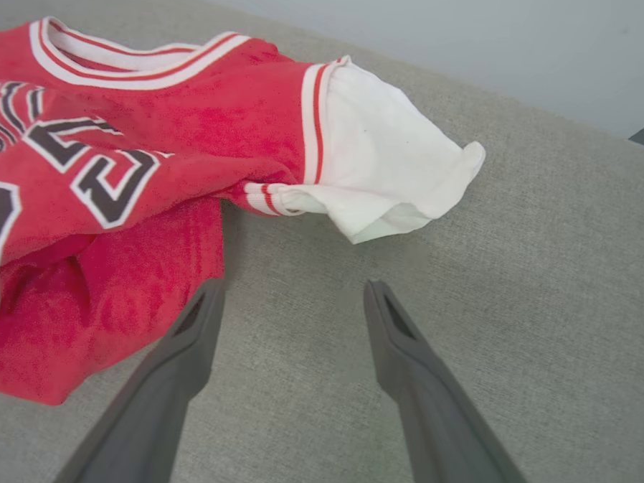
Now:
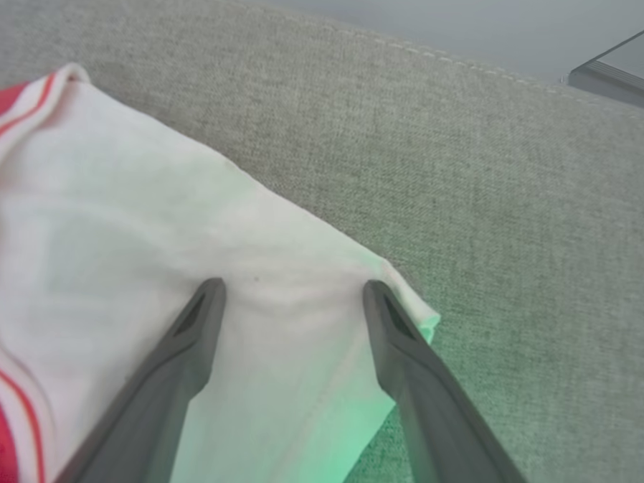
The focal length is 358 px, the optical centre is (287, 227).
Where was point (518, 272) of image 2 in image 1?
[557, 183]
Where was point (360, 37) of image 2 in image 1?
[471, 77]
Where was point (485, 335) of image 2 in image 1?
[535, 205]
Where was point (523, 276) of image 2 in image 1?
[560, 185]
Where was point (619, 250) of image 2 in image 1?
[623, 187]
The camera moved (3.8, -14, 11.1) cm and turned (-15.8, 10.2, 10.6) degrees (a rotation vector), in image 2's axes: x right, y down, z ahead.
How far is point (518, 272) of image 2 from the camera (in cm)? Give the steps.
In image 1: (557, 183)
Lens distortion: small
Corrected for the turn = (557, 183) rotated by (15.8, -10.2, -10.6) degrees = (466, 44)
Parallax in y = 44 - 272 = -228 px
Pixels from centre = 44 - 227 = -183 px
Depth = (focal length × move down - pixels from centre × move ahead) / parallax = (358 × (-14) - (-183) × 11.1) / (-228) = (-5012 - (-2031.3)) / (-228) = -2980.7 / (-228) = 13.1 cm
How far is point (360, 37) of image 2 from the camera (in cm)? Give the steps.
In image 1: (471, 77)
Lens distortion: small
Corrected for the turn = (471, 77) rotated by (15.8, -10.2, -10.6) degrees = (379, -72)
Parallax in y = -72 - 37 = -109 px
Pixels from centre = -72 - 227 = -299 px
Depth = (focal length × move down - pixels from centre × move ahead) / parallax = (358 × (-14) - (-299) × 11.1) / (-109) = (-5012 - (-3318.9)) / (-109) = -1693.1 / (-109) = 15.5 cm
